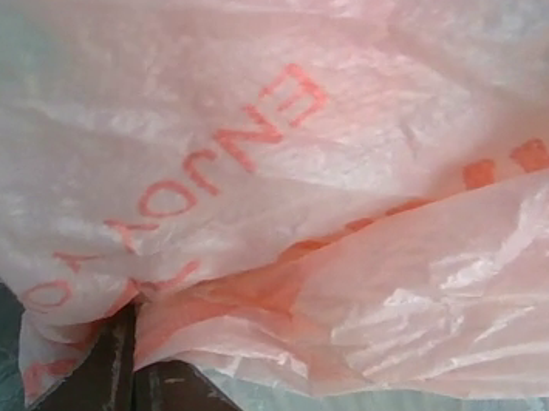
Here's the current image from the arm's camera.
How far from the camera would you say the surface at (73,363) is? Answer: approximately 12.6 centimetres
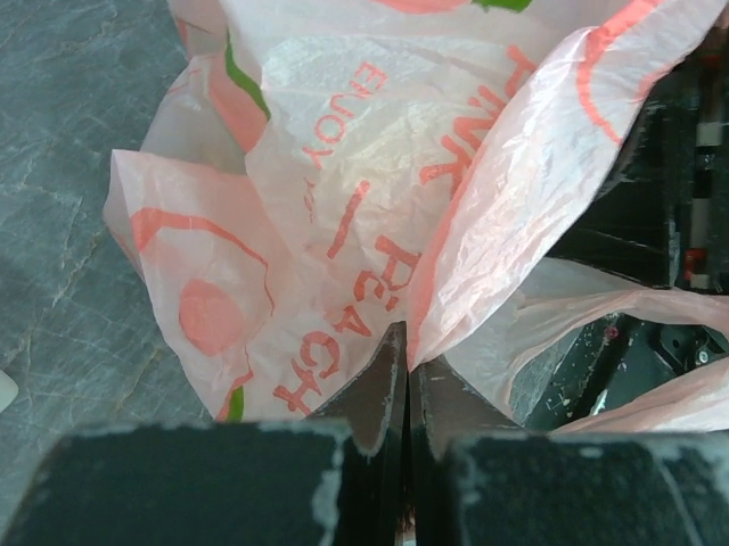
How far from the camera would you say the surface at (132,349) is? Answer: approximately 23.7 centimetres
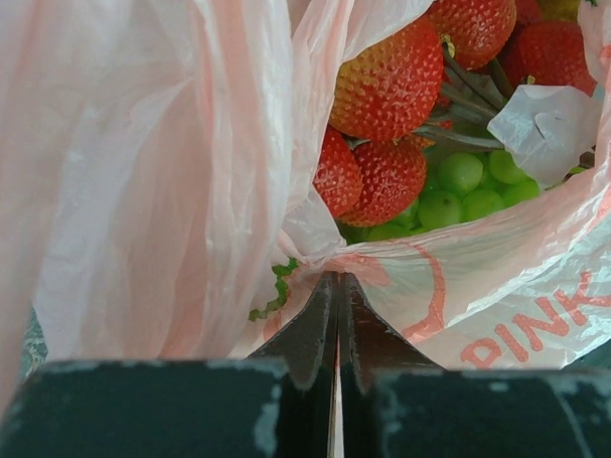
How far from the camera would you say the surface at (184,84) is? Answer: approximately 15.6 centimetres
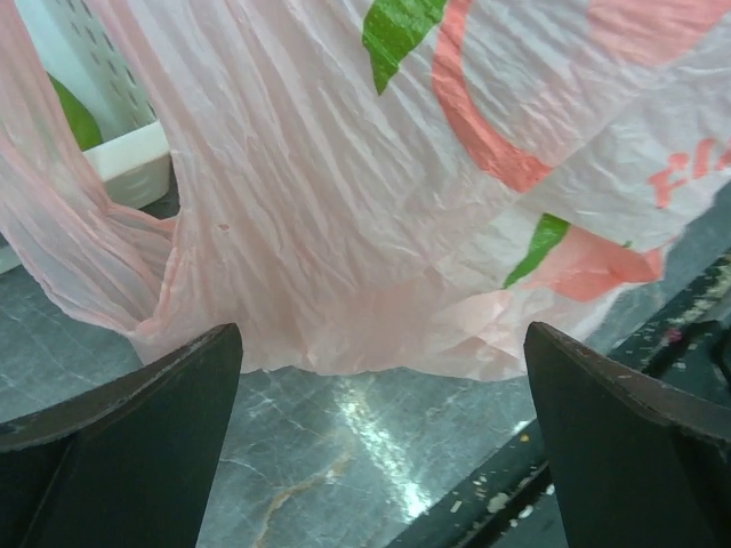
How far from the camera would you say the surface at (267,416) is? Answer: approximately 23.0 centimetres
